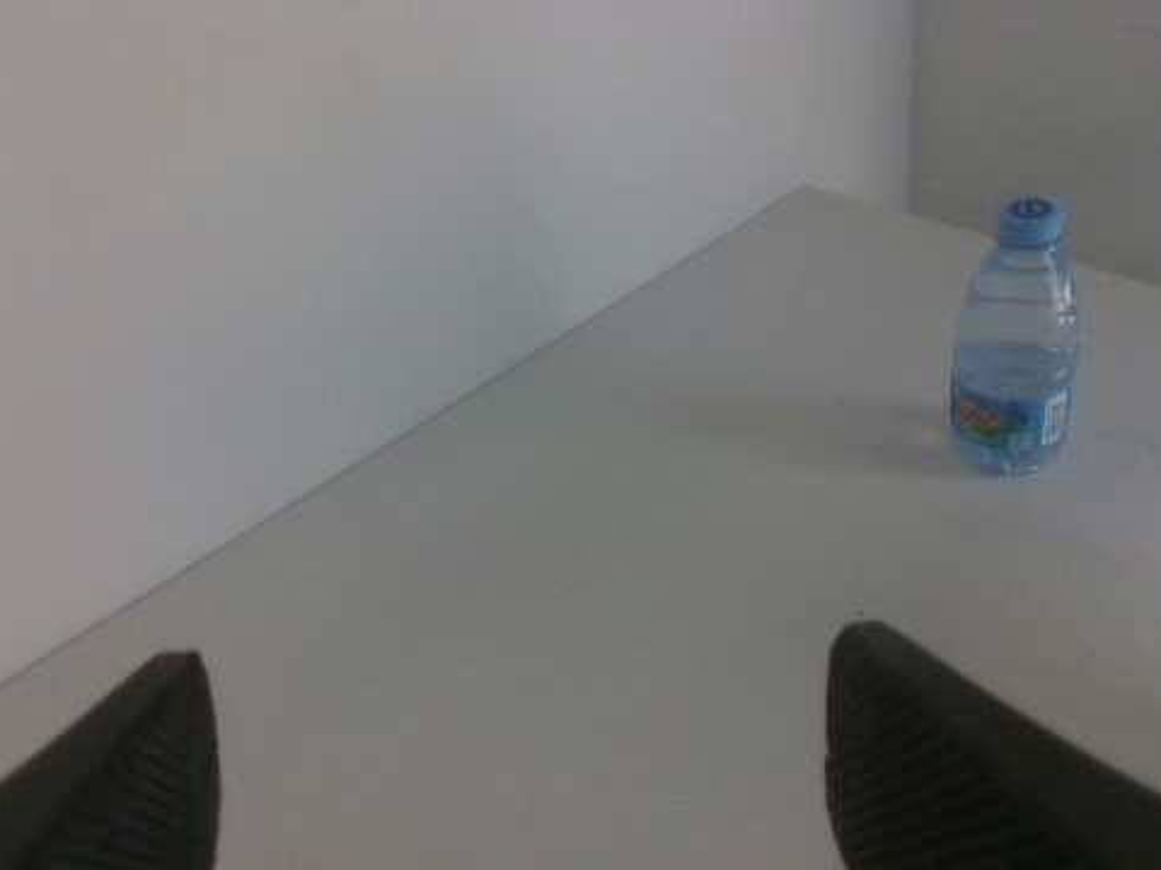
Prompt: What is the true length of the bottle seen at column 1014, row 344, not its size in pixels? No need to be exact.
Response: ~16 cm

